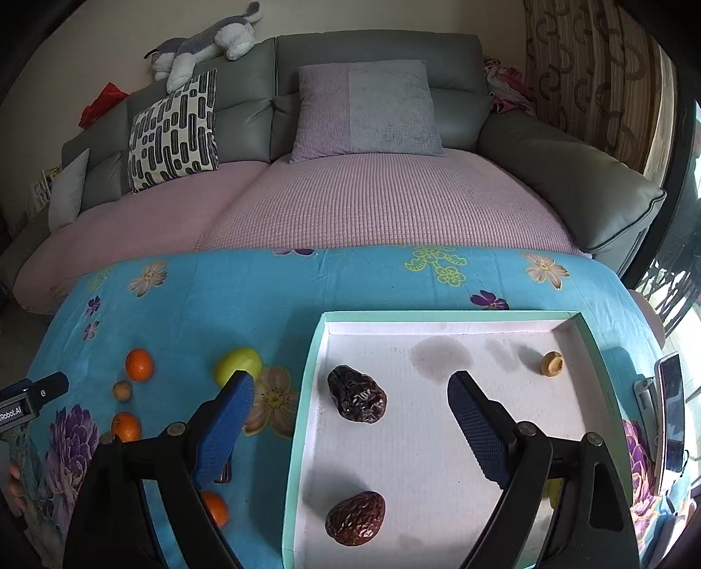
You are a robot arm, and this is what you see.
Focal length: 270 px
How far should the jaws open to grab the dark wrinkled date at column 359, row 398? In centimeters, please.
3.7 cm.
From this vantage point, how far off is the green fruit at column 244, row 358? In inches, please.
8.8 in.
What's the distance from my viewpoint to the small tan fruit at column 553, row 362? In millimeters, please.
198 mm.
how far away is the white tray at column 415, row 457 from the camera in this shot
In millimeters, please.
179 mm.
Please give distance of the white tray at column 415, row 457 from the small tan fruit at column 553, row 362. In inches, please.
6.2 in.
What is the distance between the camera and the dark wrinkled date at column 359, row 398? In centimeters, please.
18.6 cm.
